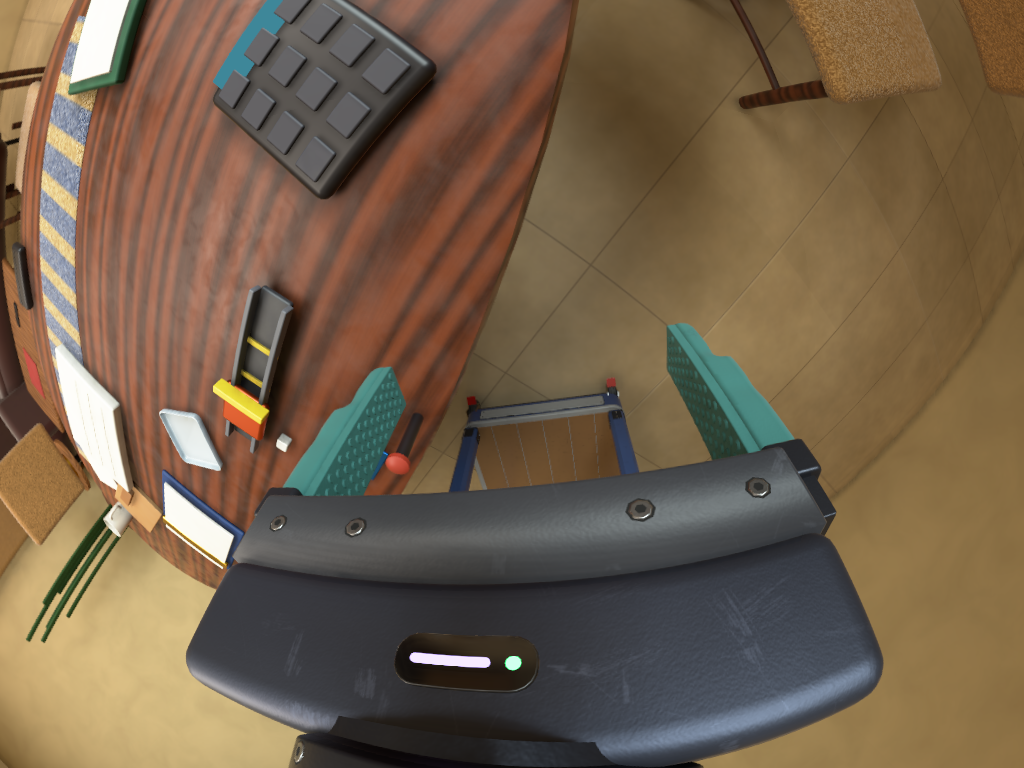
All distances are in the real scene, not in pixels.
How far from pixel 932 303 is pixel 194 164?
2.485 m

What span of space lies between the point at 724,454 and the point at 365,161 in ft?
1.297

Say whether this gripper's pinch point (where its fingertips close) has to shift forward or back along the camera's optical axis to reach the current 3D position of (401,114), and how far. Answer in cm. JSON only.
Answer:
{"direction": "forward", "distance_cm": 14.9}

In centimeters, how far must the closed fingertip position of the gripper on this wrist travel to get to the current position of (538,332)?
114.6

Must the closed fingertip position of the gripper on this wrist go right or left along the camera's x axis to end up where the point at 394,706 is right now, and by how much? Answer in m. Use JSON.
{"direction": "left", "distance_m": 0.021}

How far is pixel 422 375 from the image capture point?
457 millimetres

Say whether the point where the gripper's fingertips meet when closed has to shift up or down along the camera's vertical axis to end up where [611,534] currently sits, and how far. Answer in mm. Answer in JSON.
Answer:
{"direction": "down", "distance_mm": 30}

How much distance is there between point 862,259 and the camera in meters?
0.998

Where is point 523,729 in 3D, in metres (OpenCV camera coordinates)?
(0.001, 0.039, 0.031)

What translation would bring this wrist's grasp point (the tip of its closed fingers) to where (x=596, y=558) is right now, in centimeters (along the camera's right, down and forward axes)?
(0.6, 3.2, -10.1)

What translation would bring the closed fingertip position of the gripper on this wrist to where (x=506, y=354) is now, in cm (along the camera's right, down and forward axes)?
(-2.5, -9.5, 118.2)

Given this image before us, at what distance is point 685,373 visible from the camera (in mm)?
120

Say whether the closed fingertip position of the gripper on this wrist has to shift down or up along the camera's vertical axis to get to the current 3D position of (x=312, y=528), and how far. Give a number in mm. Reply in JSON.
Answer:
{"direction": "down", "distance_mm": 35}

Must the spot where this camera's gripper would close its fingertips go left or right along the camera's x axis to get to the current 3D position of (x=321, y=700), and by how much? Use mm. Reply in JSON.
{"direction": "left", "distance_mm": 32}

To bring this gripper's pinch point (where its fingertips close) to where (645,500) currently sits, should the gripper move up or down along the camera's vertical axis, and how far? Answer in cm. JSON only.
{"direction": "down", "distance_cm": 2.6}

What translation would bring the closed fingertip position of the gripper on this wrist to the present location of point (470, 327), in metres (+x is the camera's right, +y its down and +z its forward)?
(-0.053, -0.057, 0.280)

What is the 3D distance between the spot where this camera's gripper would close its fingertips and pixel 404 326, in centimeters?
30.5

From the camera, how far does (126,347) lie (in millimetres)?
467

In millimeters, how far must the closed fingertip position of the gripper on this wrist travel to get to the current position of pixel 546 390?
1254

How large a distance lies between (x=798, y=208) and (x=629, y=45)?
75.7cm
